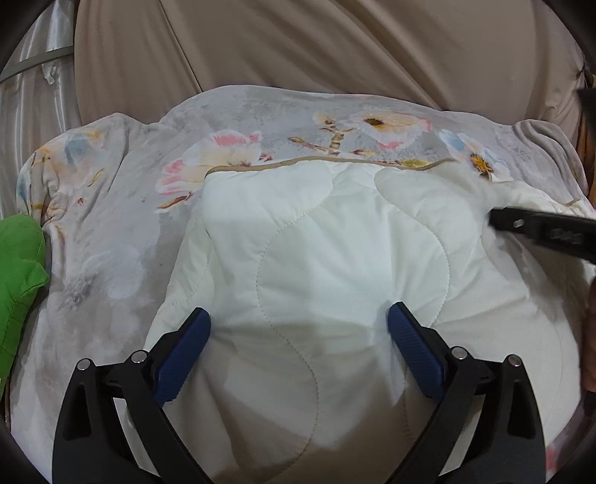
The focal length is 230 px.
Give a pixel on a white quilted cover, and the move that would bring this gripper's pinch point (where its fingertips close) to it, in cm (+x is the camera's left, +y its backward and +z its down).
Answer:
(335,242), offset (-2.2, 0.3, -3.5)

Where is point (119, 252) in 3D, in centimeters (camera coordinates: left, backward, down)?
(21.2, -21.3, 1.2)

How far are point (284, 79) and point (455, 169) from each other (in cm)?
45.2

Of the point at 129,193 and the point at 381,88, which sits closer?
the point at 129,193

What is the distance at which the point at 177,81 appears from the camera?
0.416m

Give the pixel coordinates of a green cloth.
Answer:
[20,276]

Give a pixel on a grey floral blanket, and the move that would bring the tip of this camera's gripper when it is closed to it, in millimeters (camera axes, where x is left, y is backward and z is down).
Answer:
[122, 209], offset (275, -151, -87)

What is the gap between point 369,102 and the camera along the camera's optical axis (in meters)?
0.441

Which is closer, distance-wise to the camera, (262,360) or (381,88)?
(262,360)

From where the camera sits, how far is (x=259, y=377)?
95mm

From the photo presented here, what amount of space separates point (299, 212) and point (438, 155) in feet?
1.053

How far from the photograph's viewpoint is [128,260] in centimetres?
20.3

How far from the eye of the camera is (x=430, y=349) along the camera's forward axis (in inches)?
2.75

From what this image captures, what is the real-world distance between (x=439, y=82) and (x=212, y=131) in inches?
21.53

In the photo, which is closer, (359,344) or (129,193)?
(359,344)

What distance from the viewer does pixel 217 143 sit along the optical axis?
35.9 cm

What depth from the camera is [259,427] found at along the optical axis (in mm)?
81

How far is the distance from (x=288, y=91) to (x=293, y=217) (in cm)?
46.8

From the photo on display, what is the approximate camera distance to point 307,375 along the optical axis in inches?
3.76

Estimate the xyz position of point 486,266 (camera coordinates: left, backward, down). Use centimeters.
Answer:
(-12.9, -11.7, 1.7)
